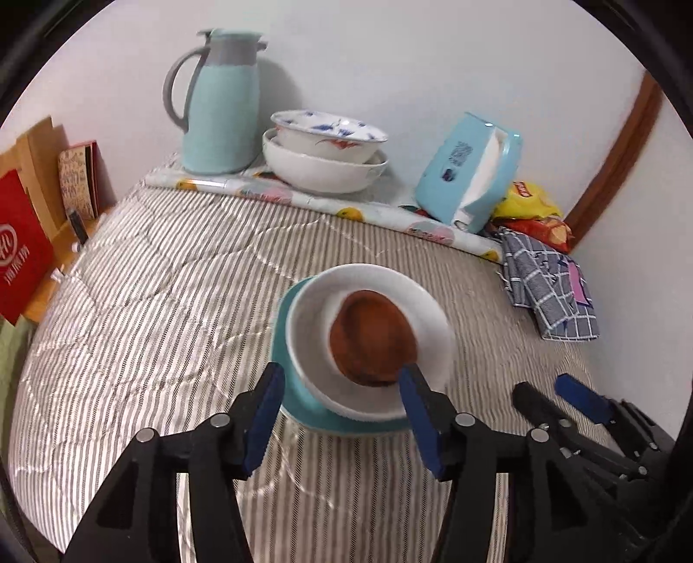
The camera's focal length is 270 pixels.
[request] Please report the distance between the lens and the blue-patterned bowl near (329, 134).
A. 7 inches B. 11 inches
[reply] B
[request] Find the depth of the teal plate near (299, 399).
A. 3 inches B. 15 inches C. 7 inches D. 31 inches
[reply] C
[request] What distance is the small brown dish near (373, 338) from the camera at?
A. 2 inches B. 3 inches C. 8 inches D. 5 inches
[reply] C
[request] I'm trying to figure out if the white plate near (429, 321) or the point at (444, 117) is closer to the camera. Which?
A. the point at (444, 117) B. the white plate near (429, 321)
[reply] B
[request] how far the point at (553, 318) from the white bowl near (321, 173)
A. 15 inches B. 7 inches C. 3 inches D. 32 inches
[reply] A
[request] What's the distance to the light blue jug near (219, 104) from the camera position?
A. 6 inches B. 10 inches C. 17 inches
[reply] B
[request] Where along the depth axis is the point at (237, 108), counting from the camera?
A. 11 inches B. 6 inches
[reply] A
